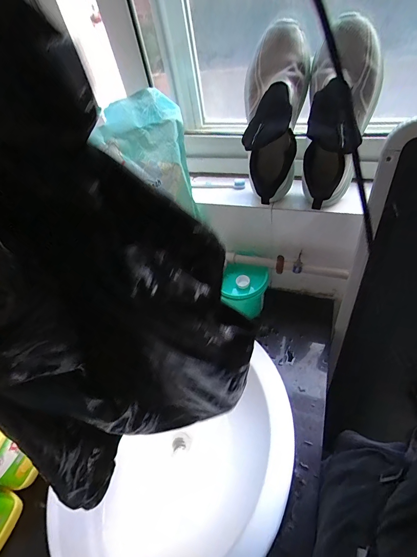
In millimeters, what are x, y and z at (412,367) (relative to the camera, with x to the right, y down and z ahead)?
(513, 223, 774)

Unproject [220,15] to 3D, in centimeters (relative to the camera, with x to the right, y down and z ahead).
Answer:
(1.8, -41.4, 48.6)

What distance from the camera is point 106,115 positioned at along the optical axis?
1.913 ft

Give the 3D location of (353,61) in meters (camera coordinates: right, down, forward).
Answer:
(0.214, -0.319, 0.455)

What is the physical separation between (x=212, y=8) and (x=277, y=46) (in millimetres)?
122

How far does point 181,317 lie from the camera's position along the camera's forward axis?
30.1 cm

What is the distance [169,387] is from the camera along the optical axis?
1.298ft

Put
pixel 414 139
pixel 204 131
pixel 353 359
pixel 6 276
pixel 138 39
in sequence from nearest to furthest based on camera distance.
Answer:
1. pixel 6 276
2. pixel 414 139
3. pixel 138 39
4. pixel 204 131
5. pixel 353 359

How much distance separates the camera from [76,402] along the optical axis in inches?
10.67

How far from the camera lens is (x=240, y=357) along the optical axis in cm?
37.3

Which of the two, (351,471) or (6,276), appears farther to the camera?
(351,471)

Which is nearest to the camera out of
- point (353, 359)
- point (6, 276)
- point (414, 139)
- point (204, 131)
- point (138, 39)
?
point (6, 276)

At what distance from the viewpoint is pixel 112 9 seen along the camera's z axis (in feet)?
1.77

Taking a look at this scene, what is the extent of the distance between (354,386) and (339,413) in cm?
9.1

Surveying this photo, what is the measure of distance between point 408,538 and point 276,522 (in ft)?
1.05

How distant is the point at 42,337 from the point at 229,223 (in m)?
0.54

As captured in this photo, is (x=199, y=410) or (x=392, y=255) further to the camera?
(x=392, y=255)

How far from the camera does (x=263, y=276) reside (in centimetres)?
71.4

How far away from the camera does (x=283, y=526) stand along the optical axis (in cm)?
51.6

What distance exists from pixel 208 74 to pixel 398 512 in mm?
752

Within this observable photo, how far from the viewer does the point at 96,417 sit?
304mm

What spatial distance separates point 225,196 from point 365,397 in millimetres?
654

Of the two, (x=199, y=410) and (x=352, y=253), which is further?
(x=352, y=253)
